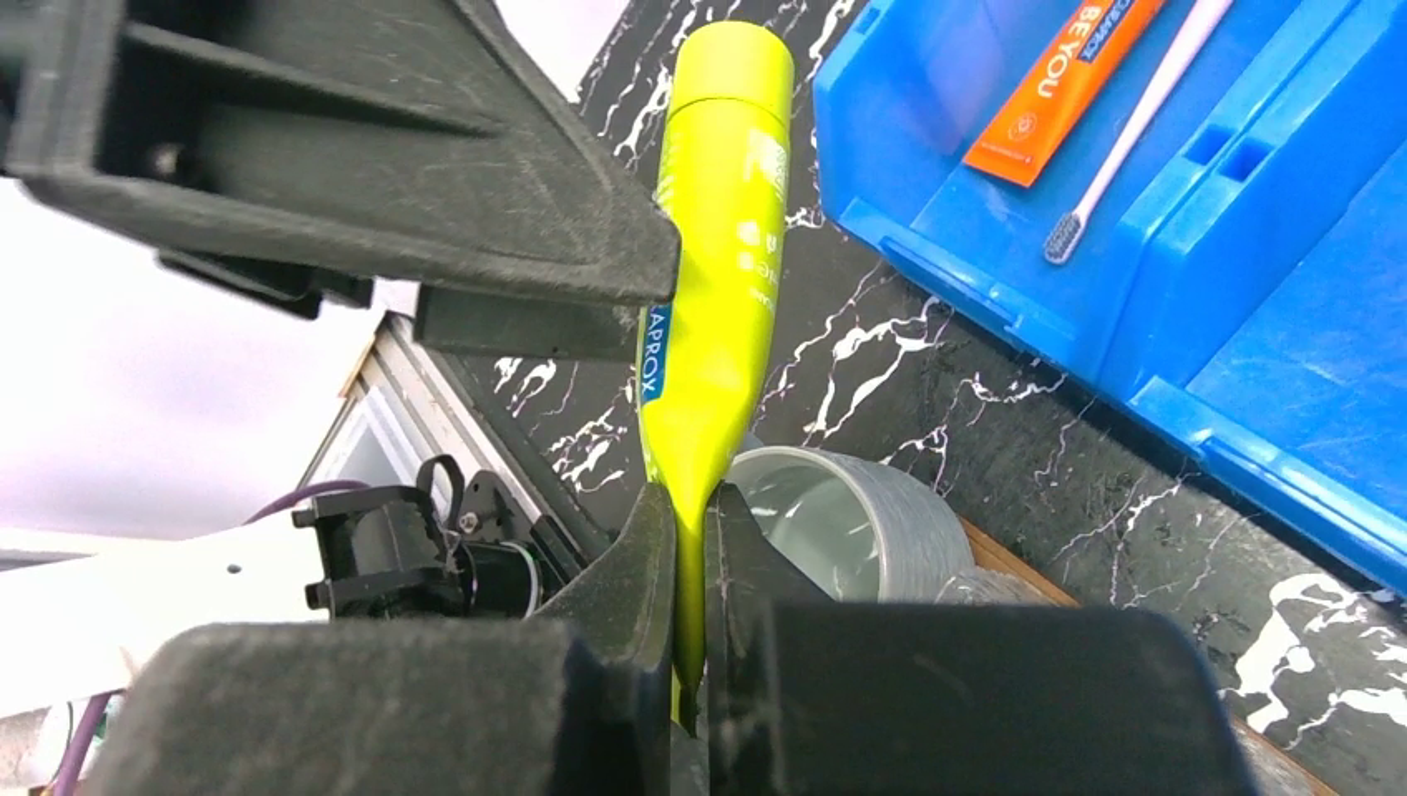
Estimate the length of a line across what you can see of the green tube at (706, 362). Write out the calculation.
Physical span ≈ 2.5 cm
Edge pixels: (639, 355), (764, 369)
Apparent span = sqrt((764 - 639)^2 + (369 - 355)^2) = 126 px
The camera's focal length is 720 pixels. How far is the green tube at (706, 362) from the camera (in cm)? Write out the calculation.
Depth = focal length * physical span / apparent span = 720 * 2.5 / 126 = 14.3 cm
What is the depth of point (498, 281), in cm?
10.8
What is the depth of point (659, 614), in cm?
8.0
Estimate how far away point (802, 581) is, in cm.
9.1
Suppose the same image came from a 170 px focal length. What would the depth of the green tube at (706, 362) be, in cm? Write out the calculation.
Depth = focal length * physical span / apparent span = 170 * 2.5 / 126 = 3.4 cm
